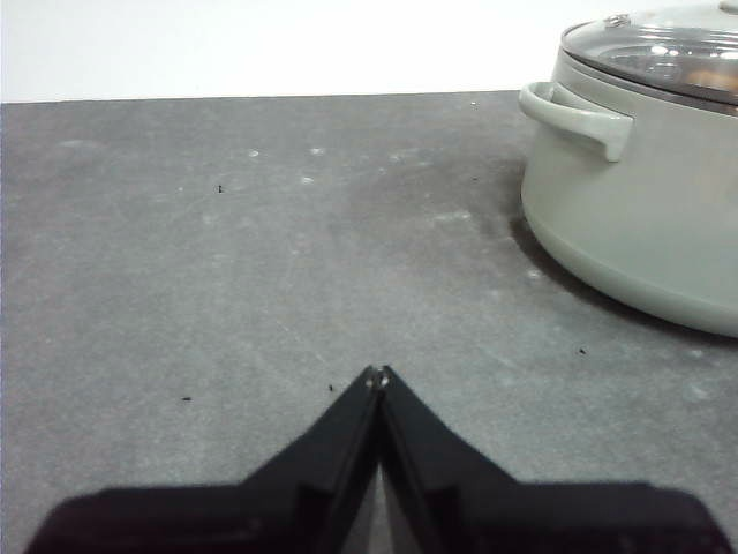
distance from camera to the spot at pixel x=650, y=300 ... 302 mm
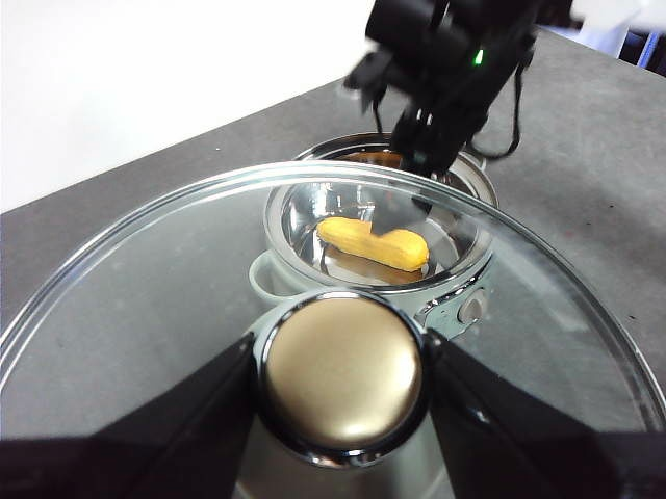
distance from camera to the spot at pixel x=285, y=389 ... 102 mm
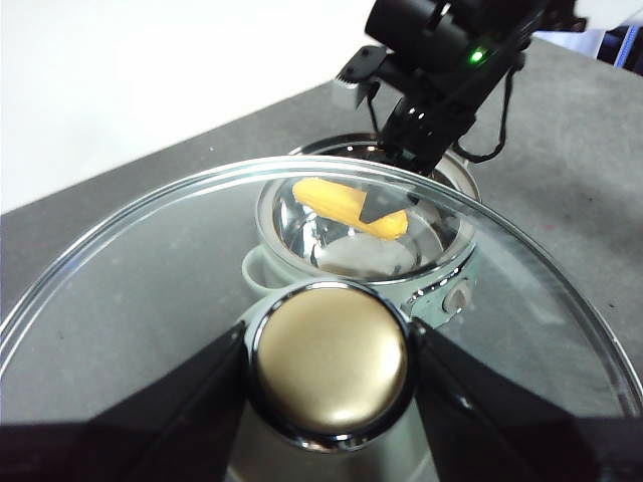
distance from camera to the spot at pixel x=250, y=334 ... 114 mm
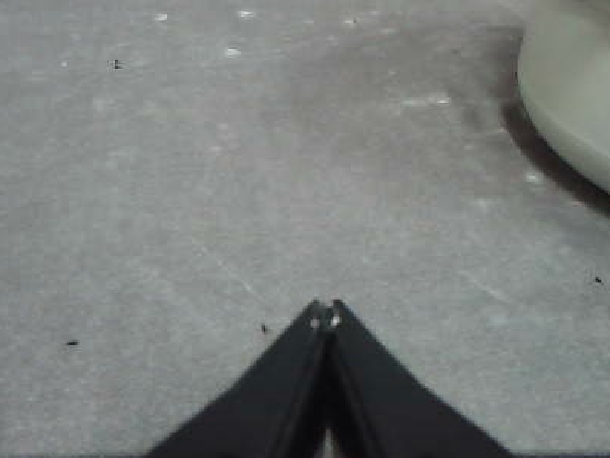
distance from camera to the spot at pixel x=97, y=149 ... 377 mm
